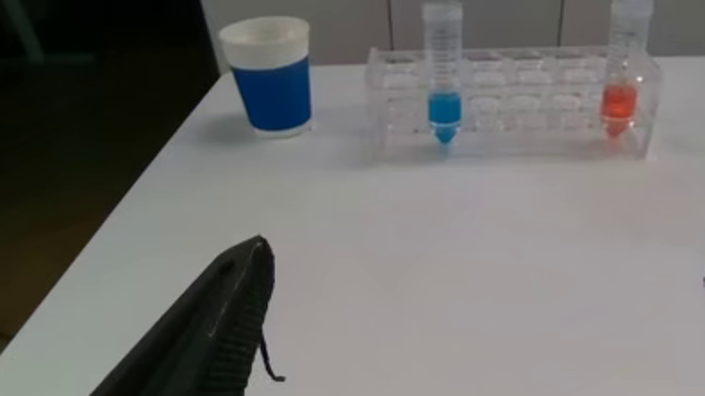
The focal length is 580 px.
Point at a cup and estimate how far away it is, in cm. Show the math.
Location: (265, 40)
Opposite edges: (262, 18), (266, 136)
Span in the image = √((266 - 262)² + (136 - 18)²) = 118 px
Real span ≈ 10.6 cm
Distance from the camera = focal length · real span / span in the image = 580 · 10.6 / 118 = 52.1 cm
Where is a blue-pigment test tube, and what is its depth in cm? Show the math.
Location: (439, 13)
Opposite edges: (442, 2), (442, 143)
Span in the image = 143 - 2 = 141 px
Real span ≈ 10.9 cm
Distance from the camera = focal length · real span / span in the image = 580 · 10.9 / 141 = 44.8 cm
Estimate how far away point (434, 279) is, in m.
0.381
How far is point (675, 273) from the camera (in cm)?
37.8
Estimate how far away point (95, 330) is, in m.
0.354
